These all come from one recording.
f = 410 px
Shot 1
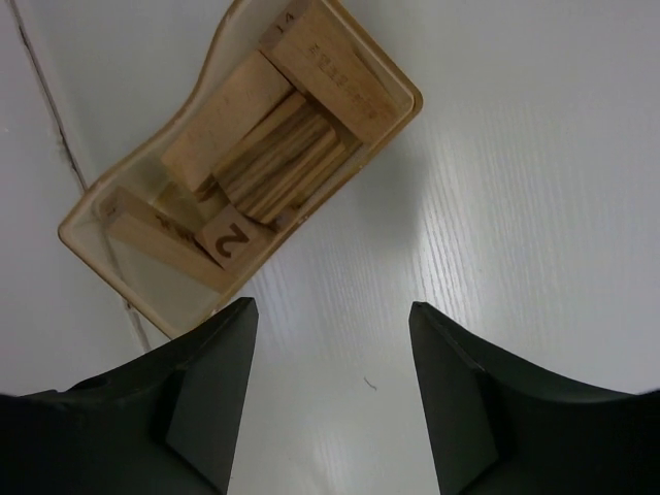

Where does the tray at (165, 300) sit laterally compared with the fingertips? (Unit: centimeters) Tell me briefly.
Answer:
Should be 8.3 cm to the left.
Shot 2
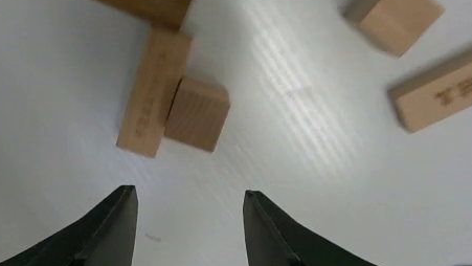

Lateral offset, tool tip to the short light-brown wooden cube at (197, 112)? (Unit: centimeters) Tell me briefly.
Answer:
0.5 cm to the right or so.
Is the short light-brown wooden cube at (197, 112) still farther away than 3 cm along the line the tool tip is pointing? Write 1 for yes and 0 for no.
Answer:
1
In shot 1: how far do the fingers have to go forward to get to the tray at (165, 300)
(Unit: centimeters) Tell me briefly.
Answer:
3.3 cm forward.
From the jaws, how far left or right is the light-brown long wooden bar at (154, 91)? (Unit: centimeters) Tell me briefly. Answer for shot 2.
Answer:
Estimate: 1.9 cm to the left.
